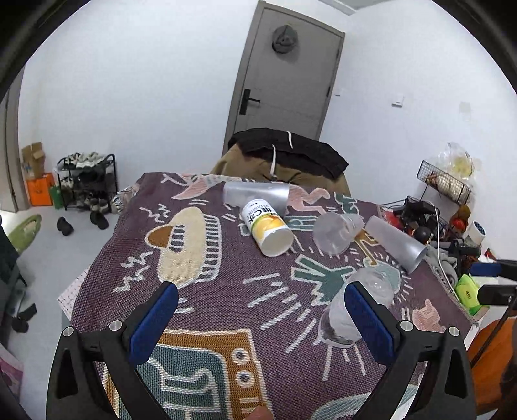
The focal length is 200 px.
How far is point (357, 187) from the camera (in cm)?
127.7
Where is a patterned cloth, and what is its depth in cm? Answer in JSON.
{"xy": [239, 344], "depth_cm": 20.4}
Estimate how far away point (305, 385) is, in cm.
17.0
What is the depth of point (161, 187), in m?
0.450
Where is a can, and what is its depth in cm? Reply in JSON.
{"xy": [271, 234], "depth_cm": 32.2}
